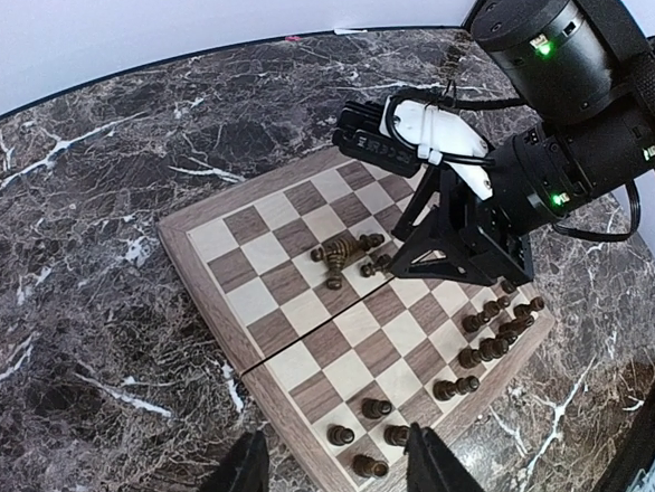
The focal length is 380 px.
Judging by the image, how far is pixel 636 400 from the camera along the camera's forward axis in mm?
365

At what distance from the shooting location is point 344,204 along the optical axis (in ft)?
1.16

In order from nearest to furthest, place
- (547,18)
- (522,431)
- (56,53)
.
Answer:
1. (547,18)
2. (522,431)
3. (56,53)

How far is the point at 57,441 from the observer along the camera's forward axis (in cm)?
21.8

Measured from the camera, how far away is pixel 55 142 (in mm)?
331

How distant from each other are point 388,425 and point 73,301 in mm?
275

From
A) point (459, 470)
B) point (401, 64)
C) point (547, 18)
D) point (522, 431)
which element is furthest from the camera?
point (401, 64)

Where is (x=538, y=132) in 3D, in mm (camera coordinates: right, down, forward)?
(119, -64, 189)

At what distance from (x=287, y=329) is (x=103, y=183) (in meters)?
0.23

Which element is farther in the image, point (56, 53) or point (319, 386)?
point (56, 53)

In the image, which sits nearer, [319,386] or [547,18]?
[547,18]

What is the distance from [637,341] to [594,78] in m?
0.48

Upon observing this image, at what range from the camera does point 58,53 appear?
0.34 m

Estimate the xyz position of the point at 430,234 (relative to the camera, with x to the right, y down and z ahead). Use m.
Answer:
(0.061, -0.007, 0.223)

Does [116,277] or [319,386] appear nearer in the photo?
[319,386]

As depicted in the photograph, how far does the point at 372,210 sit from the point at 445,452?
0.29 metres

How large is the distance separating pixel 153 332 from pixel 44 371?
0.338ft

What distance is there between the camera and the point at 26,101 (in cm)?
35.6

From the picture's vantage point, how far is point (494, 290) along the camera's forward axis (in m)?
0.35

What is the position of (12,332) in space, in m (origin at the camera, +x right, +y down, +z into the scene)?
(-0.265, 0.073, 0.242)

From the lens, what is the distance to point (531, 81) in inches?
5.57

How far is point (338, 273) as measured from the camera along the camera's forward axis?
31.1cm

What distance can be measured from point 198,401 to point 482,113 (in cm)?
53.8
